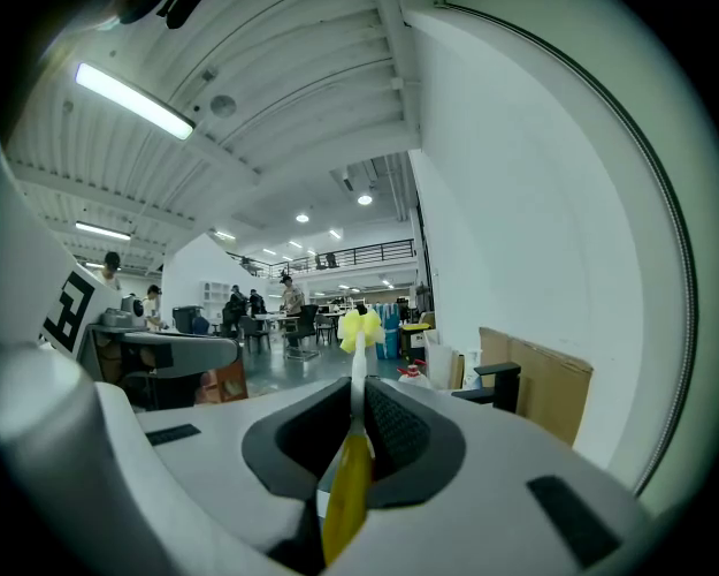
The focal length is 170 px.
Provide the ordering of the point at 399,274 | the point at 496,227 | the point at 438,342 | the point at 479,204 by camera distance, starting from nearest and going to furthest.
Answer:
the point at 496,227, the point at 479,204, the point at 438,342, the point at 399,274

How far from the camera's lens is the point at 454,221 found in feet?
3.33

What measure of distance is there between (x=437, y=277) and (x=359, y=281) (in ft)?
15.98

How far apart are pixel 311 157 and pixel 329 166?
0.29 m

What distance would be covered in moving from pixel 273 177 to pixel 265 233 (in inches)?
210.51

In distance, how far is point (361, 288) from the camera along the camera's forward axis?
266.03 inches

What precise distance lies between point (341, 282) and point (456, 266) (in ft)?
19.16

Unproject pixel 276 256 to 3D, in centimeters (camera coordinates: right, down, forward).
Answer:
(-341.7, -131.7, 674.2)

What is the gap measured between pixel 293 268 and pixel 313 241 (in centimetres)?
139.1

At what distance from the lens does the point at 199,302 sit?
357.8 centimetres

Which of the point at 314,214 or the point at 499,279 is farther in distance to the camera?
the point at 314,214

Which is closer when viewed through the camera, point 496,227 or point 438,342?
point 496,227

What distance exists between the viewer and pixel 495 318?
565 millimetres

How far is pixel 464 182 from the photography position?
28.13 inches

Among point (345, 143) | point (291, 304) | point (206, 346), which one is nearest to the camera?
point (206, 346)

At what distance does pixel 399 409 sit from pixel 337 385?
1.58 inches

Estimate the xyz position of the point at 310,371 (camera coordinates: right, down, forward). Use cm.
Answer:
(-75.1, 126.2, 242.7)

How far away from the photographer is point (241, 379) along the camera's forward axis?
1711 mm

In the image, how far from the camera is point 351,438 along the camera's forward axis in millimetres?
89

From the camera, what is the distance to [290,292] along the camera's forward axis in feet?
11.74

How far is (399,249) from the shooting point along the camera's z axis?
6770 mm

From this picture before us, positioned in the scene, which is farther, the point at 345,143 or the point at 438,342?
the point at 438,342

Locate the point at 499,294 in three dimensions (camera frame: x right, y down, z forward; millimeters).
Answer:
(503, 20, 523)
